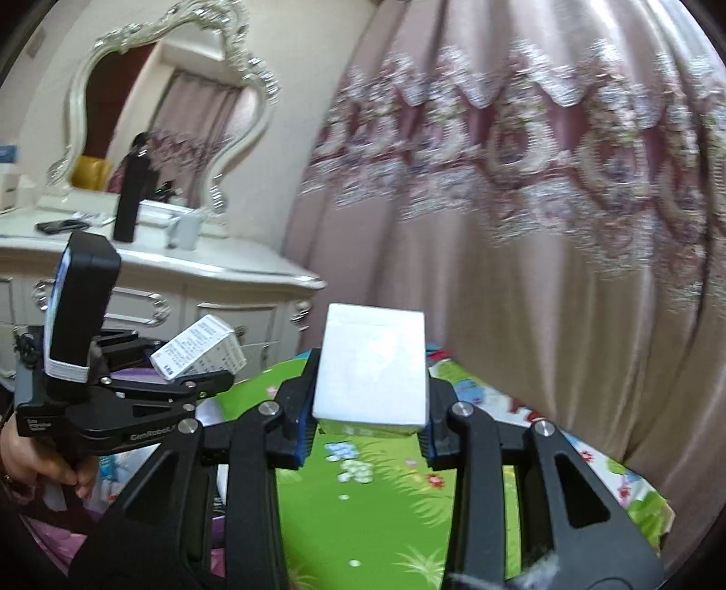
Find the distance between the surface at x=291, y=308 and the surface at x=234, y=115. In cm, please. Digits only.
349.3
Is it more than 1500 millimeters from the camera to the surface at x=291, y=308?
Nope
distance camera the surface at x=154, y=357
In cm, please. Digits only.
16.3
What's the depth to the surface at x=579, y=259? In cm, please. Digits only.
49.5
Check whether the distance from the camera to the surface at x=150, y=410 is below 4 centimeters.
Nope
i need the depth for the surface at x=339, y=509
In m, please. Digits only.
0.282
